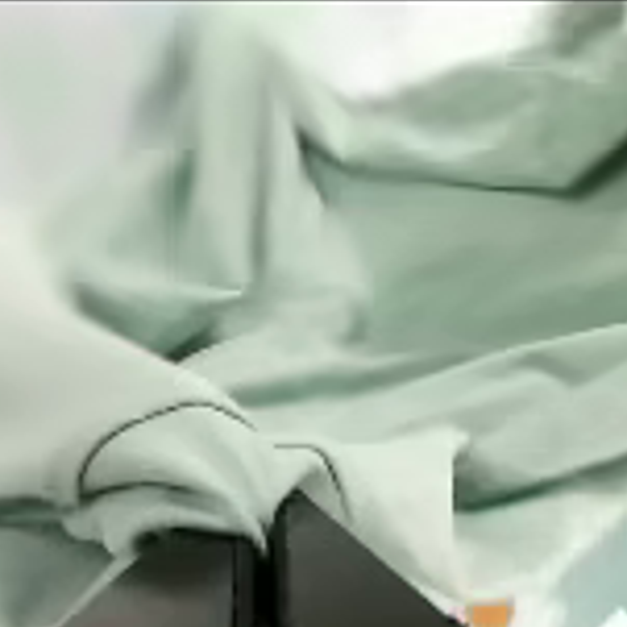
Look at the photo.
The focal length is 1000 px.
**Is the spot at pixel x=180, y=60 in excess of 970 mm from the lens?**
Nope.

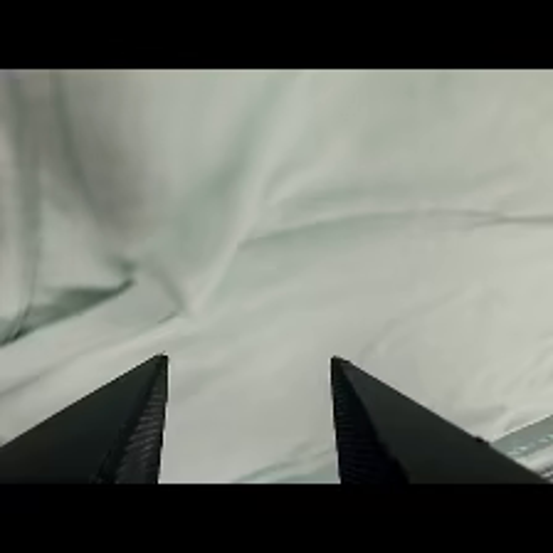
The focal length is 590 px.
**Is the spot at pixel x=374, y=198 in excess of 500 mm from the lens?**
Nope.

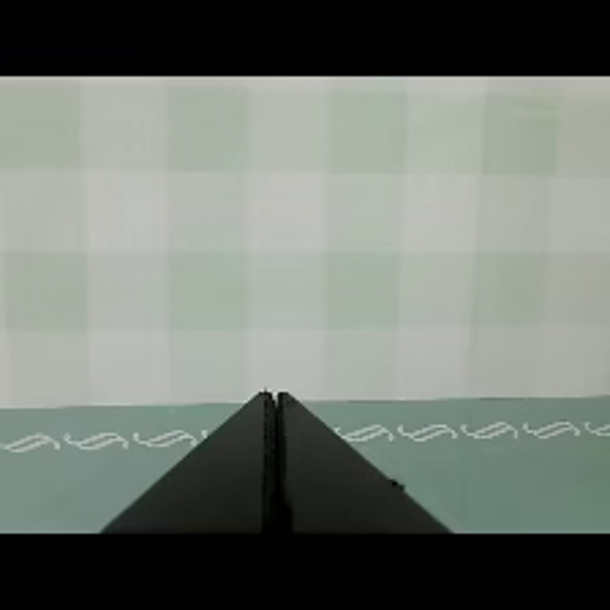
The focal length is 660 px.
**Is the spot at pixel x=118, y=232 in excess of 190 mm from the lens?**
Yep.

